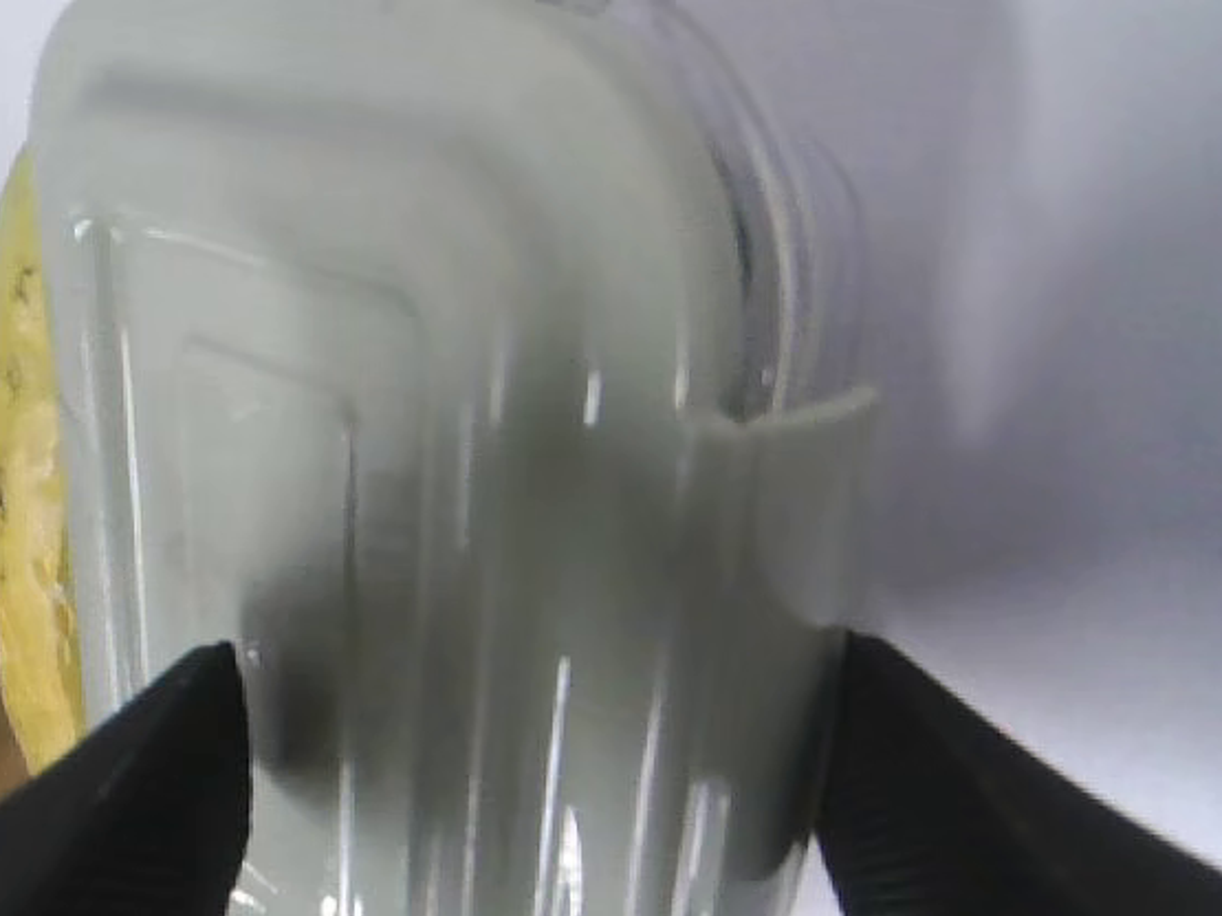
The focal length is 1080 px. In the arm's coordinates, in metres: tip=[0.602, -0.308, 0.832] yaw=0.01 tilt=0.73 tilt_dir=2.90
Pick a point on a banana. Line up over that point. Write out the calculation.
Banana: pixel (18, 496)
Going straight down, the gripper lands at: (530, 714)
Error right in the picture ≈ -0.133 m
Error up in the picture ≈ 0.000 m
Picture right, in the arm's axes = (cos(yaw), sin(yaw)) = (cos(0.01), sin(0.01)) = (1.000, 0.010)
Picture up, in the arm's axes = (-sin(yaw), cos(yaw)) = (-0.010, 1.000)
Move = error right * picture right + error up * picture up = -0.133 * (1.000, 0.010) + 0.000 * (-0.010, 1.000) = (-0.133, -0.001) m
Target = tip + move = (0.602, -0.308) + (-0.133, -0.001) = (0.469, -0.309) m
Distance to move = sqrt((-0.133)^2 + (-0.001)^2) = 0.133 m
Lined up before the move (within 0.02 m)? 0.133 >= 0.02, so no
